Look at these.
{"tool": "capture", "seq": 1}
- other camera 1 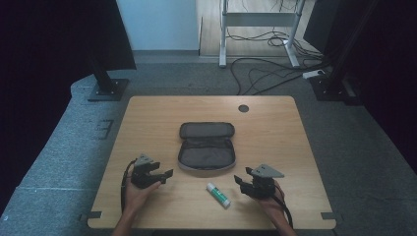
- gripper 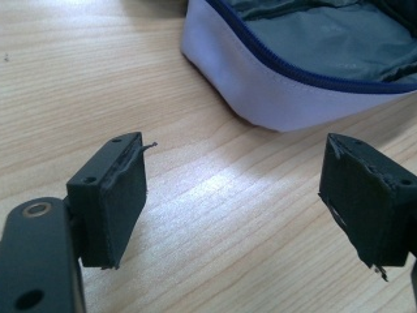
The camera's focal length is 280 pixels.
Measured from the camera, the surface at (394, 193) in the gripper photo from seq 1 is 2.7 inches away.
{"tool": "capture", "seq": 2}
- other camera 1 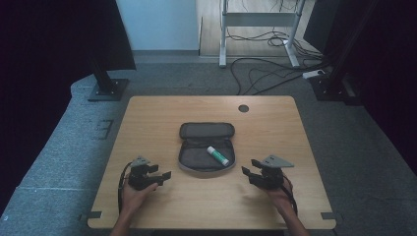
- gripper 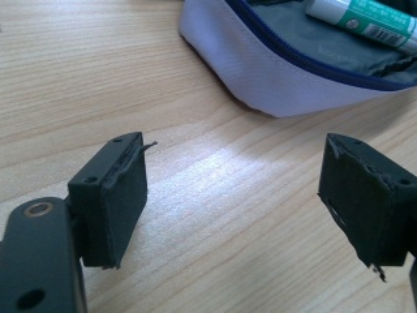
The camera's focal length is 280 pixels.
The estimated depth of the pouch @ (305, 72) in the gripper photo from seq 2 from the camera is 5.2 inches.
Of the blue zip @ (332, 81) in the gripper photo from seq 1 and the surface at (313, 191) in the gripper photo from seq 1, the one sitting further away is the surface at (313, 191) in the gripper photo from seq 1.
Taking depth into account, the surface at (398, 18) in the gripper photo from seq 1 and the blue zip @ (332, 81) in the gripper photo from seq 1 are 7.4 inches apart.
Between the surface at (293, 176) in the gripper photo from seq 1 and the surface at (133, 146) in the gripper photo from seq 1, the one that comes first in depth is the surface at (133, 146) in the gripper photo from seq 1.
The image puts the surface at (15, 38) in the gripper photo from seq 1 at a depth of 6.3 inches.
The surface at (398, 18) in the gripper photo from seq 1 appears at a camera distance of 9.7 inches.
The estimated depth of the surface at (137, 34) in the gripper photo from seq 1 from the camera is 7.2 inches.
